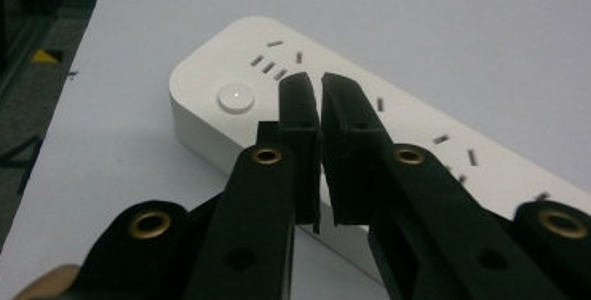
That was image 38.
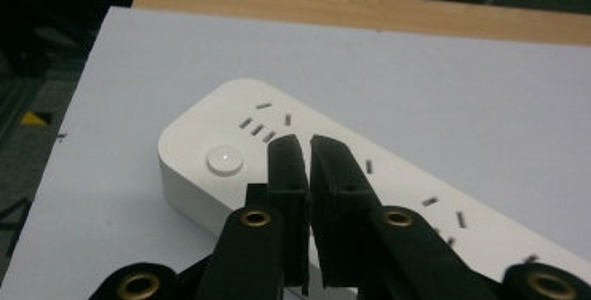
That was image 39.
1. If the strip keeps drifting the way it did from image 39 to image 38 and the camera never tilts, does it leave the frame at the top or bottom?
Top.
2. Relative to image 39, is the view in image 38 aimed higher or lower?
Lower.
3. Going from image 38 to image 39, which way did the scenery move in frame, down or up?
Down.
